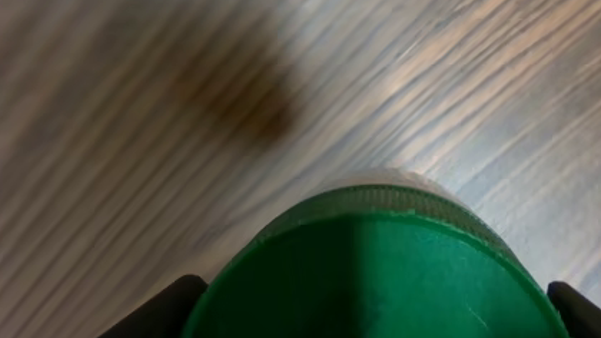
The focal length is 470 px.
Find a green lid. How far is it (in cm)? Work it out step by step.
Location: (377, 298)
Edges: (206, 291), (539, 289)
Apparent size = sqrt((539 - 206)**2 + (291 - 289)**2) = 333 px
Real size ~ 5.3 cm
Depth = focal length * real size / apparent size = 470 * 5.3 / 333 = 7.5 cm
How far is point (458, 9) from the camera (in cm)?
20.3
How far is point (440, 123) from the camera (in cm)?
21.9
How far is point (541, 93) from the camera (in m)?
0.23
